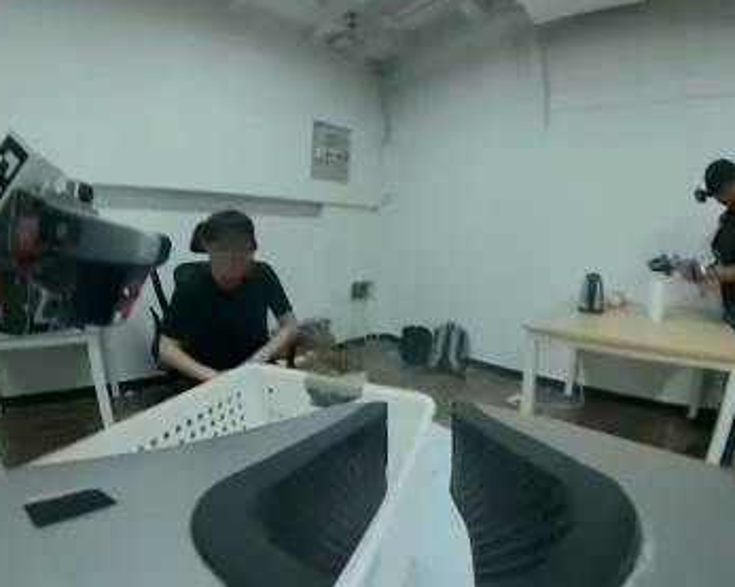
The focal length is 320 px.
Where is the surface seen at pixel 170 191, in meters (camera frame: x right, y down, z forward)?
(-1.481, -0.707, 2.173)

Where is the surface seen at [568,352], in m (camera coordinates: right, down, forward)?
(1.479, 0.484, 2.125)

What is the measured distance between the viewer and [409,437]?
0.353 meters

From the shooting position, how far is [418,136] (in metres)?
2.936

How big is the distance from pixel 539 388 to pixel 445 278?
1.249 meters

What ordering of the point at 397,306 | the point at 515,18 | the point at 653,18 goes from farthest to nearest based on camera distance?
the point at 397,306
the point at 515,18
the point at 653,18

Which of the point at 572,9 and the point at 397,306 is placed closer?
the point at 572,9

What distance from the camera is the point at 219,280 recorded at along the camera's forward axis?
1307 mm

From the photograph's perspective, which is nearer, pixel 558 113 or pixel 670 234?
pixel 670 234

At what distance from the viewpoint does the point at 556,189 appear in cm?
204.1

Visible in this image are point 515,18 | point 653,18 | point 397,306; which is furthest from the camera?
point 397,306

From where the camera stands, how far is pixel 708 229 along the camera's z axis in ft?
4.282

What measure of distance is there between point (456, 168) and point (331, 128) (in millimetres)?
1279

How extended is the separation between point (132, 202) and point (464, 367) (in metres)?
2.833

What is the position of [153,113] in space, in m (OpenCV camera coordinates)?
(-1.577, -1.216, 1.913)

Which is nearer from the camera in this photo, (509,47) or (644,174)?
(644,174)

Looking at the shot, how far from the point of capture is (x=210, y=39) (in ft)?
6.541

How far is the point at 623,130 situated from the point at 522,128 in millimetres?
797

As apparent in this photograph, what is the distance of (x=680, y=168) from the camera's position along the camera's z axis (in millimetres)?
1367

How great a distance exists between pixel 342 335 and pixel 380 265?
2.795 ft

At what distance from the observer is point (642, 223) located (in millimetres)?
1624

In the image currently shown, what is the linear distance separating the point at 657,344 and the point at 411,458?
4.340 ft

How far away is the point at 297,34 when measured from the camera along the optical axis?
2.434 metres
